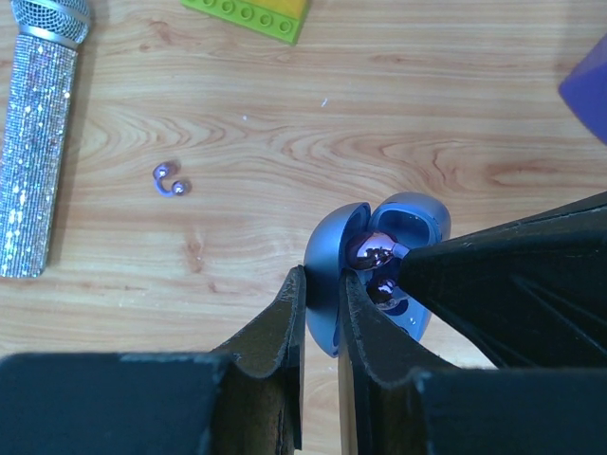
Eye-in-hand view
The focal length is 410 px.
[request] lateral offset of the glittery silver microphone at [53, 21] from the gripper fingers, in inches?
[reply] left: 7.9
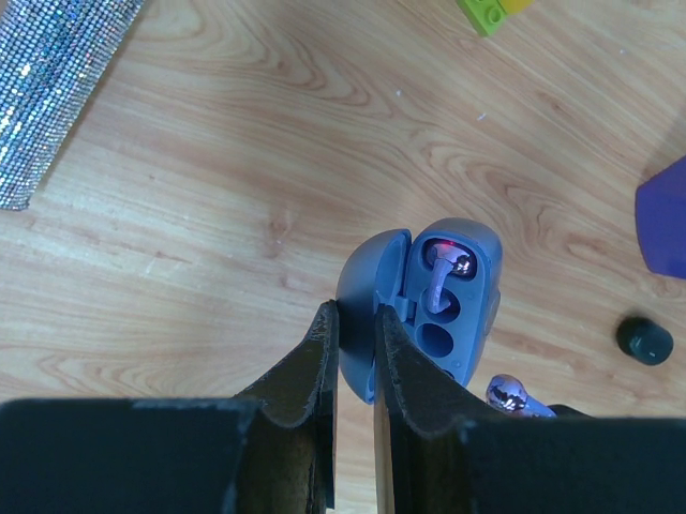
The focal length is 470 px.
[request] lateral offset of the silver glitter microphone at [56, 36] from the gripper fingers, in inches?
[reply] left: 5.0
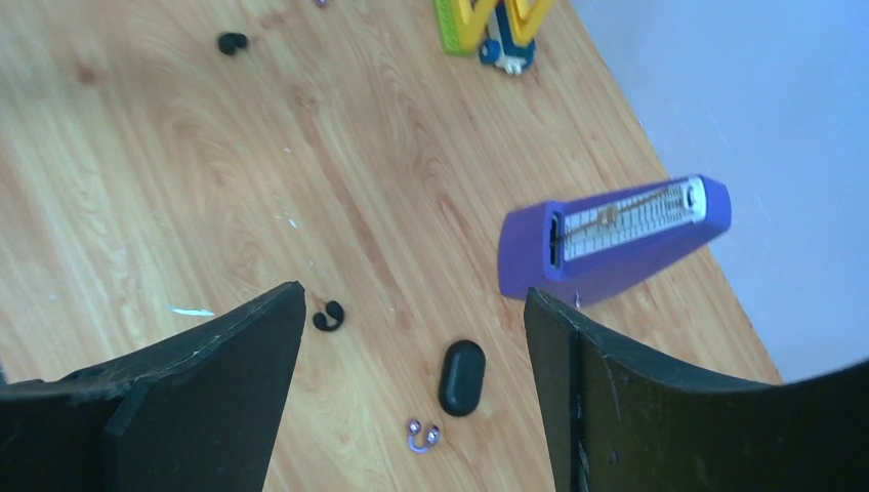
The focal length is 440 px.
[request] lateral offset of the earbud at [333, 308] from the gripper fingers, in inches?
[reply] left: 3.0
